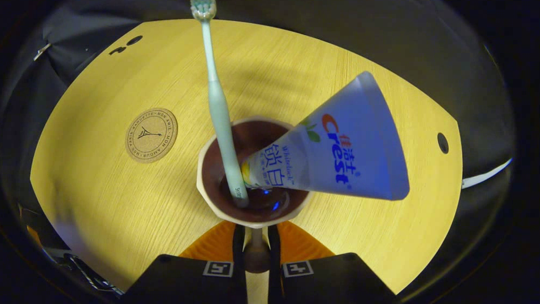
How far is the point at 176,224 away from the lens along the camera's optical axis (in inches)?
6.47

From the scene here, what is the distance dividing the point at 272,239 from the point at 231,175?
0.057 meters

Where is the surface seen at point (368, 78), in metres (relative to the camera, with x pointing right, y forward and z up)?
(0.035, 0.047, 0.027)

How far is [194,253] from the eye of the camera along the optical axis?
0.077 metres

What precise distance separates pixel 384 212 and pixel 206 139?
0.261 meters

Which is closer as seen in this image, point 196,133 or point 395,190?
point 395,190

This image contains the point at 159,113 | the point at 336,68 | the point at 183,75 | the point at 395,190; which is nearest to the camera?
the point at 395,190

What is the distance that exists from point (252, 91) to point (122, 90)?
25.7cm

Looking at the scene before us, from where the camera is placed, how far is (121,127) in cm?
19.8

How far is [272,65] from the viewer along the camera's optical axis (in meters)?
0.255

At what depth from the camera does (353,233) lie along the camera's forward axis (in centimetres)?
17.4

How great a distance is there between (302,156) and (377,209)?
0.623 ft

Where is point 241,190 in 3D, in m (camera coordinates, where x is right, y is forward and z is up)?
(-0.020, 0.121, -0.032)

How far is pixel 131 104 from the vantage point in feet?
0.698

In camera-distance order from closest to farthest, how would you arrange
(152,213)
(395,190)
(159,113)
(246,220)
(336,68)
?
(395,190) → (246,220) → (152,213) → (159,113) → (336,68)

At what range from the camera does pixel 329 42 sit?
0.284 metres

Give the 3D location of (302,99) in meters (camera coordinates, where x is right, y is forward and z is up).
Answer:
(0.047, 0.234, 0.083)

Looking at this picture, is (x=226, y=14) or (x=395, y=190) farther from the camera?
(x=226, y=14)

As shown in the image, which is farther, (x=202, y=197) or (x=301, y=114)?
(x=301, y=114)

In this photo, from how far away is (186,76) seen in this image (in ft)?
0.780

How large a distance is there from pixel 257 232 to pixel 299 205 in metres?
0.037

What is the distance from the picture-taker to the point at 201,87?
0.756 ft

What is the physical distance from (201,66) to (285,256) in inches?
12.32
